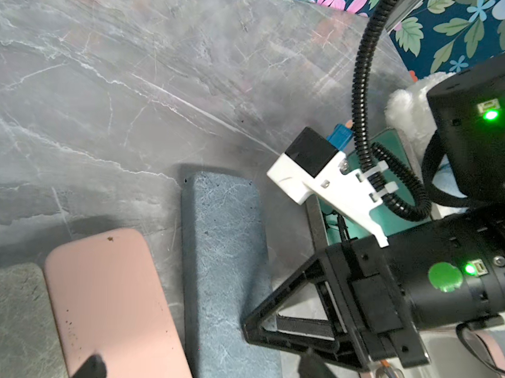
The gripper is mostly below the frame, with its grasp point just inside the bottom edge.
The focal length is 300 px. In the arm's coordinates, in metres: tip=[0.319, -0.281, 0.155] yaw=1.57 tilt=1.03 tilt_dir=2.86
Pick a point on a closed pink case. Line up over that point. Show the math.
Closed pink case: at (113, 314)
Spot straight below the gripper: (138, 368)
Error right in the image ≈ -0.019 m
Error up in the image ≈ 0.029 m
Image right, in the arm's axes = (cos(yaw), sin(yaw)) = (cos(1.57), sin(1.57)) = (0.001, 1.000)
Image up, in the arm's axes = (-sin(yaw), cos(yaw)) = (-1.000, 0.001)
Move = error right × image right + error up × image up = -0.019 × (0.001, 1.000) + 0.029 × (-1.000, 0.001) = (-0.029, -0.019) m
New position = tip + move = (0.319, -0.281) + (-0.029, -0.019) = (0.290, -0.300) m
Length of the move = √((-0.029)² + (-0.019)²) = 0.035 m
Lined up already (within 0.02 m)? 0.035 ≥ 0.02, so no
